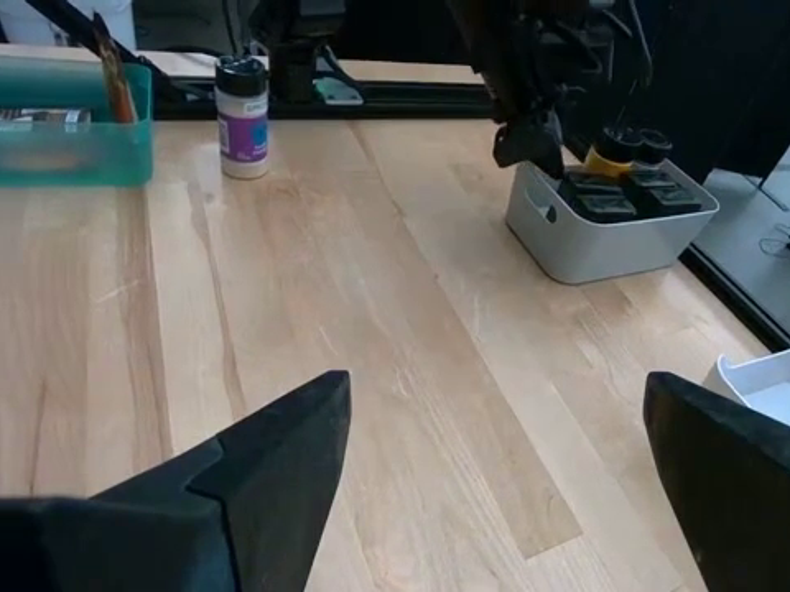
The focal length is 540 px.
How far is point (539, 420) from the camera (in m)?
0.414
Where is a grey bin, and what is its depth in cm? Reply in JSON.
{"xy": [585, 252], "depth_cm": 50.9}
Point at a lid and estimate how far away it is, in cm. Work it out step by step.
Position in the image: (241, 79)
Edges: (216, 76), (265, 76)
Span in the image = 265 - 216 = 49 px
True span ≈ 4.4 cm
Distance from the camera = focal length * true span / span in the image = 540 * 4.4 / 49 = 48.5 cm
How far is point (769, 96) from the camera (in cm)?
249.5
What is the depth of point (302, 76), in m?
0.635
